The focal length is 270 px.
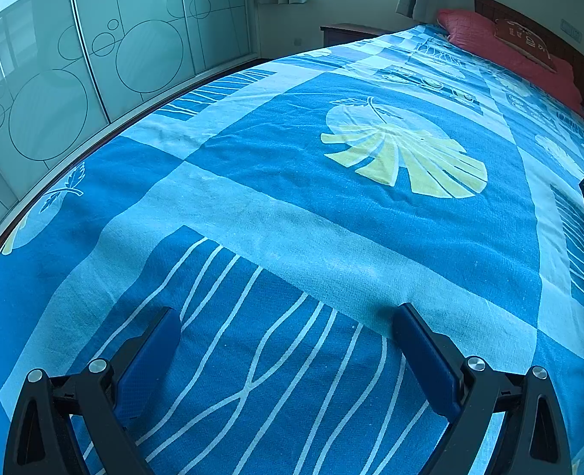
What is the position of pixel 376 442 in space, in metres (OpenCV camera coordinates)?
(0.032, 0.076, 0.072)

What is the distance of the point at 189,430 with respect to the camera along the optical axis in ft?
0.244

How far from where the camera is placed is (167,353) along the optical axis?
0.087 metres

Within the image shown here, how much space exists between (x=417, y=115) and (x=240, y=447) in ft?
0.905

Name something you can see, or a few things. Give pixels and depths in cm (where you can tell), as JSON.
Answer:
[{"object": "blue patterned bedspread", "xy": [285, 215], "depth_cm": 13.4}, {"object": "red pillow", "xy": [499, 47]}]

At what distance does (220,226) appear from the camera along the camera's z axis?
0.426 feet

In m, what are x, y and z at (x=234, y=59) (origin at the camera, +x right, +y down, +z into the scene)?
(-0.451, -1.424, 1.726)

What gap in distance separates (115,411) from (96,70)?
1650mm

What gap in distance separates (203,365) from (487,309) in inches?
5.22

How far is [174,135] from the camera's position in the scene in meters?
0.186

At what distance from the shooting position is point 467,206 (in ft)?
0.457

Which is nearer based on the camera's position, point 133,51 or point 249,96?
point 249,96

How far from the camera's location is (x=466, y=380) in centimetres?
5.9

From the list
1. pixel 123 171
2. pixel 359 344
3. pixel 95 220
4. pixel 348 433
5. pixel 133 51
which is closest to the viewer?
pixel 348 433

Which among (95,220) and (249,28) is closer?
(95,220)

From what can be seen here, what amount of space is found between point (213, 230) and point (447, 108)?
0.282m

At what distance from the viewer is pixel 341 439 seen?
0.244 feet

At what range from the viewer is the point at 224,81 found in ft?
0.840
